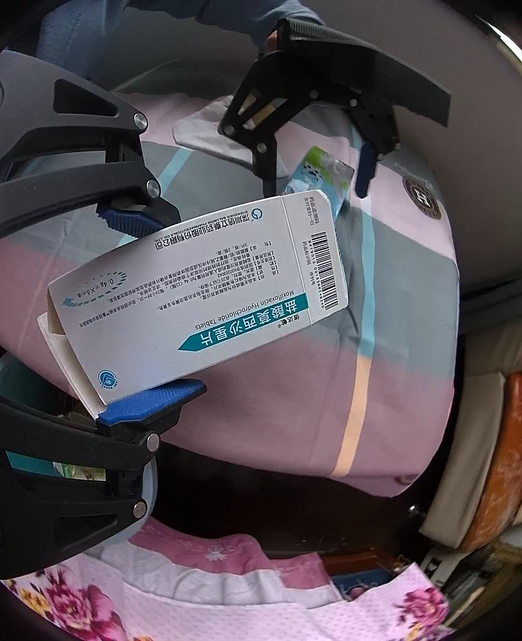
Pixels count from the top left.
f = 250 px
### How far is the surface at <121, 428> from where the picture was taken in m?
0.064 m

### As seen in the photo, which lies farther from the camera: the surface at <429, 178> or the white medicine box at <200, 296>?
The surface at <429, 178>

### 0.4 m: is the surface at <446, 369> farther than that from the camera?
No

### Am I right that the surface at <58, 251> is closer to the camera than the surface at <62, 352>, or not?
No

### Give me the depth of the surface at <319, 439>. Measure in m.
0.167 m

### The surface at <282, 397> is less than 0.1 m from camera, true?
No

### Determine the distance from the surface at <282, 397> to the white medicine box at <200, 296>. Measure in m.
0.107 m

